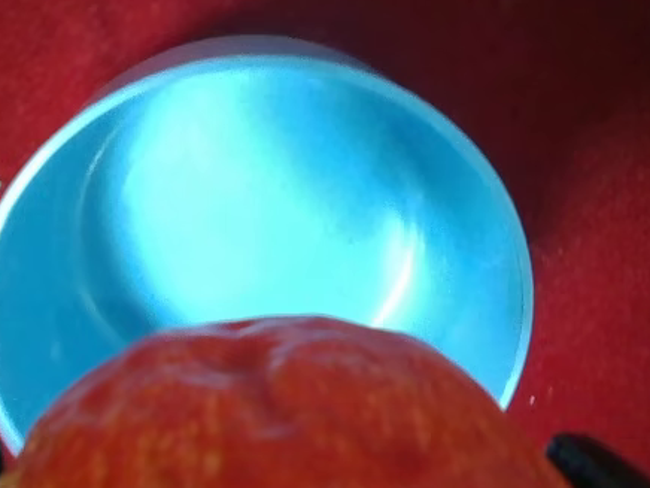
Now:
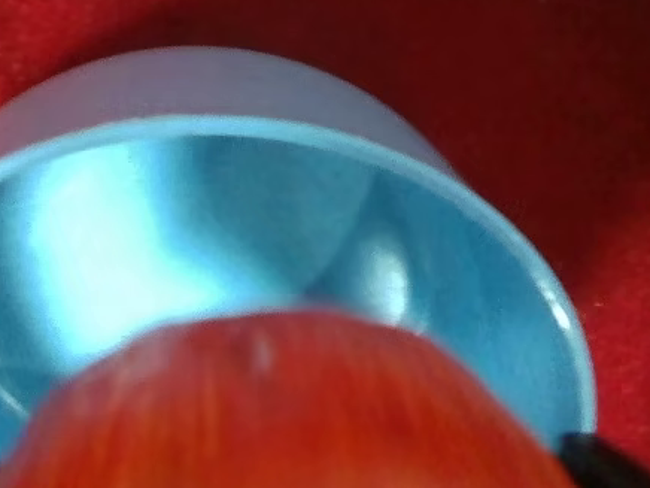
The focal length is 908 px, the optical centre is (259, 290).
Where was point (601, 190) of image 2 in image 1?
[558, 156]
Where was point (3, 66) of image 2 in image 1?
[111, 58]
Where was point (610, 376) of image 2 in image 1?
[575, 313]
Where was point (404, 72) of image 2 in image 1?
[404, 63]
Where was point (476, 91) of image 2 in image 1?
[458, 78]
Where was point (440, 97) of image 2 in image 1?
[432, 82]
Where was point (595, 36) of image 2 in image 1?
[546, 36]
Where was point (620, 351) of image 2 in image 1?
[582, 291]
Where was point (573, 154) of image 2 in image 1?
[534, 127]
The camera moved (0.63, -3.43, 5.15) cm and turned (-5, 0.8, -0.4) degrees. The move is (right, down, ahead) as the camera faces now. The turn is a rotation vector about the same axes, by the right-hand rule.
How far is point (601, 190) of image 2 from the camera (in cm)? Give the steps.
In image 1: (558, 156)
Lens distortion: small
Corrected for the turn = (558, 156) rotated by (5, -0.8, 0.4) degrees = (550, 77)
Disparity in y = 77 - 190 = -113 px
Pixels from centre = 77 - 290 = -213 px
Depth = (focal length * move down - pixels from centre * move ahead) / disparity = (908 * (-3.43) - (-213) * 5.15) / (-113) = (-3114.44 - (-1096.95)) / (-113) = -2017.49 / (-113) = 17.9 cm
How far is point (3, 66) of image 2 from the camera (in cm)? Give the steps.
In image 1: (111, 58)
Lens distortion: small
Corrected for the turn = (111, 58) rotated by (5, -0.8, 0.4) degrees = (96, -30)
Disparity in y = -30 - 66 = -96 px
Pixels from centre = -30 - 290 = -320 px
Depth = (focal length * move down - pixels from centre * move ahead) / disparity = (908 * (-3.43) - (-320) * 5.15) / (-96) = (-3114.44 - (-1648)) / (-96) = -1466.44 / (-96) = 15.3 cm
